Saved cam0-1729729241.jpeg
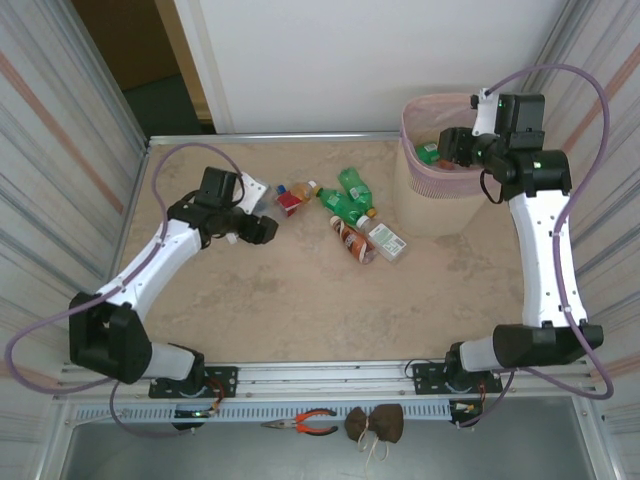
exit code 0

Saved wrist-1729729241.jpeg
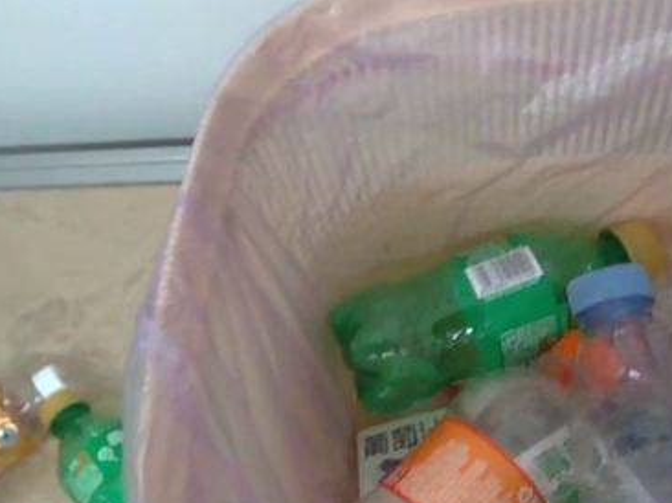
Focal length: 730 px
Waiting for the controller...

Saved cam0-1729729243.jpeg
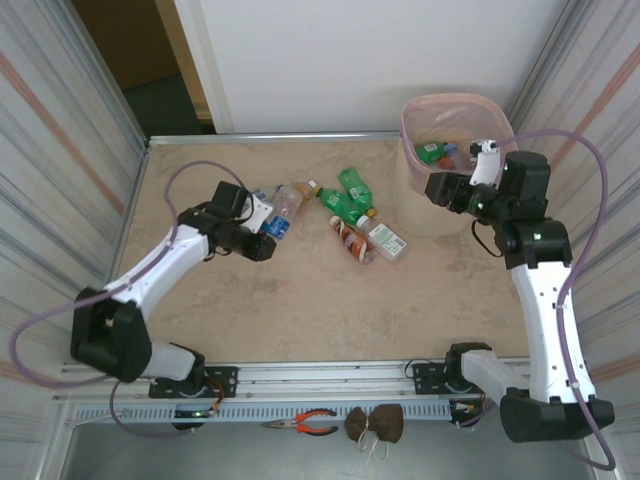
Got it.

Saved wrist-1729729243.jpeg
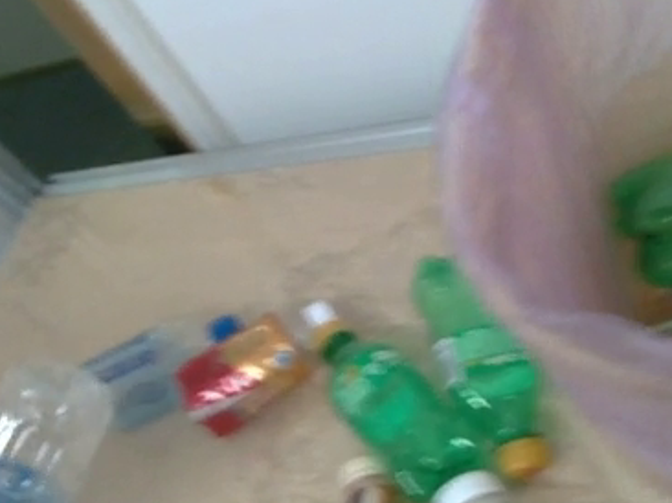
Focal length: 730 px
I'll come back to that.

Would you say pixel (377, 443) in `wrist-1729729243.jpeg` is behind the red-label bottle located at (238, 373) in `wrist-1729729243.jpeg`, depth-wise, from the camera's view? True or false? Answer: False
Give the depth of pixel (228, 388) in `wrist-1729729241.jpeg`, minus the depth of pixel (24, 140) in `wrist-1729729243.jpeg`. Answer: -283.6 centimeters
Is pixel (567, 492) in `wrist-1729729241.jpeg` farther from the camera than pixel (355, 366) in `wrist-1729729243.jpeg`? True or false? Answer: False
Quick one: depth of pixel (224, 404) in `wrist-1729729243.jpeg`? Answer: 52.9 centimeters
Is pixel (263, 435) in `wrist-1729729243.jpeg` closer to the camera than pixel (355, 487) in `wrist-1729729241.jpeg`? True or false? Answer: False
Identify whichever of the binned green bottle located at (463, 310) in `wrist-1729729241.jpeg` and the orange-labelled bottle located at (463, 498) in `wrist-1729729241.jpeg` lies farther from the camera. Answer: The binned green bottle
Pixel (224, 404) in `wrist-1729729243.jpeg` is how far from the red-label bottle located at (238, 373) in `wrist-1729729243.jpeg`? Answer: 2.5 centimeters
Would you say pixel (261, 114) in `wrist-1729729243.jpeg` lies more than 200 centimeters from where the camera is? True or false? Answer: False
